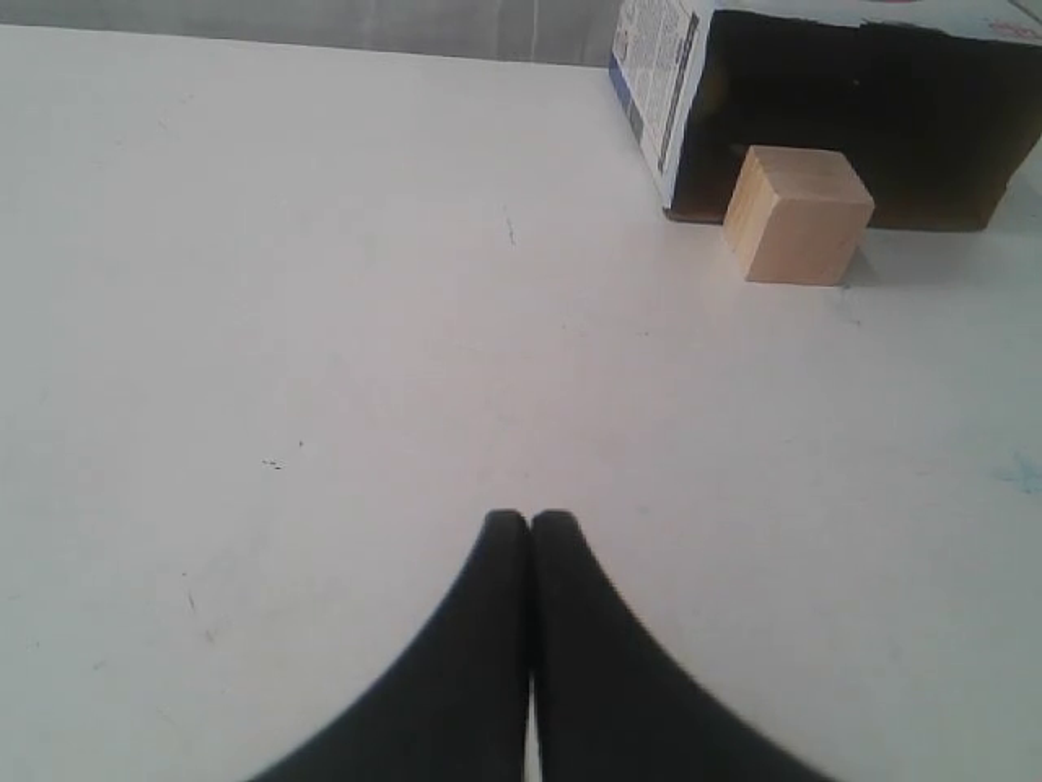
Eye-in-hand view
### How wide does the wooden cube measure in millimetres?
85 millimetres

